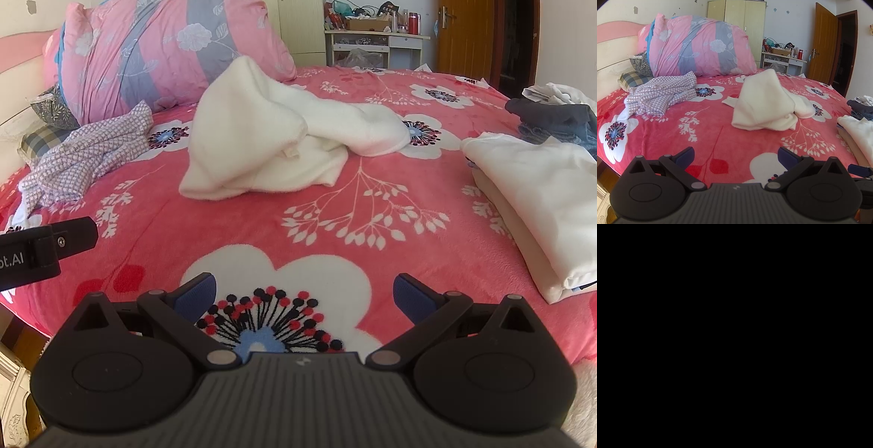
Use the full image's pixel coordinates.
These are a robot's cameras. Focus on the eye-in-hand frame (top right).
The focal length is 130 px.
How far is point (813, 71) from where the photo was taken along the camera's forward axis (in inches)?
79.13

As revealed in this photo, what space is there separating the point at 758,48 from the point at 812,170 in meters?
2.330

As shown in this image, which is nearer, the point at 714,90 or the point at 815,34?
the point at 714,90

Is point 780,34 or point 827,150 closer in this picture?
point 827,150

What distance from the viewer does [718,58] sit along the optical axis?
855 mm

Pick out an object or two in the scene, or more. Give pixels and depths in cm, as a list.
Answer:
- crumpled white garment (762, 101): 39.2 cm
- checked garment (662, 93): 48.5 cm
- bed (718, 138): 38.3 cm

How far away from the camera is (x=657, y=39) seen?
0.610 m

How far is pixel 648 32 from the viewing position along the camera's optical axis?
0.618 metres

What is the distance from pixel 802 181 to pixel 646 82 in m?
0.964

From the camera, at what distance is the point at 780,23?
1.948 metres

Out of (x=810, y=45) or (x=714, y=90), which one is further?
(x=810, y=45)

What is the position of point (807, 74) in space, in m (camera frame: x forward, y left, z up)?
(2.090, -1.355, 0.846)

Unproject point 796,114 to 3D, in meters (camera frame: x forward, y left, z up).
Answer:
(0.510, -0.260, 0.018)

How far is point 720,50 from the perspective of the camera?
83.3 cm

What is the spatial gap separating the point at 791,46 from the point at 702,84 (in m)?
2.229

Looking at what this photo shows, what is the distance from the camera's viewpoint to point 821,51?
182.4cm

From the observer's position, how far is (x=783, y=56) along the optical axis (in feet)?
6.488

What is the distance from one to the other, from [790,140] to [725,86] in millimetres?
532
